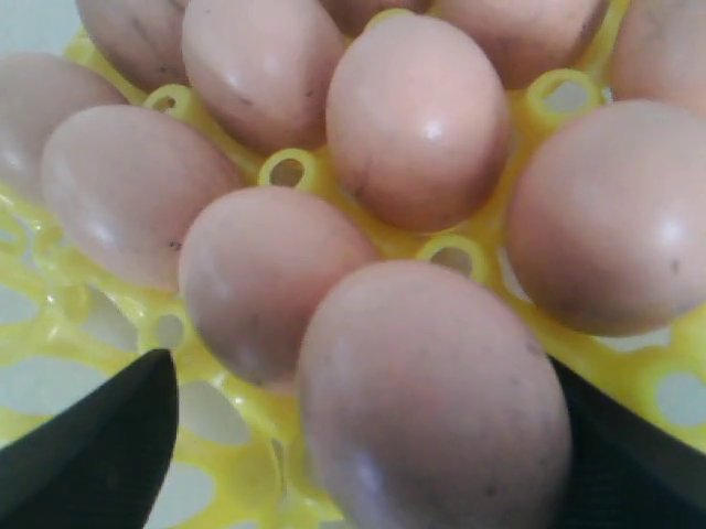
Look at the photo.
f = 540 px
Depth to the tray at (222, 409), please.
(A) 137 millimetres
(B) 210 millimetres
(A)
Please compute the straight-line distance between the spot at pixel (551, 215) and the spot at pixel (311, 227).
(A) 93 millimetres
(B) 21 millimetres
(C) 44 millimetres
(D) 10 millimetres
(C)
The spot at pixel (551, 215): more than 40 millimetres from the lens or not?
(A) No
(B) Yes
(B)
